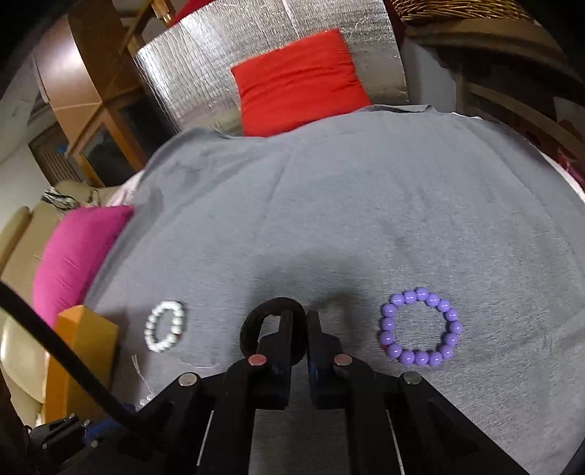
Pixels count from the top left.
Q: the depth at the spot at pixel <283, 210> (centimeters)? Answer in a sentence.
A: Along the camera's viewing axis, the spot at pixel <283, 210> is 25.3 centimetres out.
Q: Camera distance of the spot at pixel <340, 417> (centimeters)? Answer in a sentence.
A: The distance between the camera and the spot at pixel <340, 417> comes out to 10.7 centimetres.
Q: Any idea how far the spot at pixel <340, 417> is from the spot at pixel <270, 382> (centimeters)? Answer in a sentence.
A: Going straight from the spot at pixel <340, 417> to the spot at pixel <270, 382> covers 6.8 centimetres.
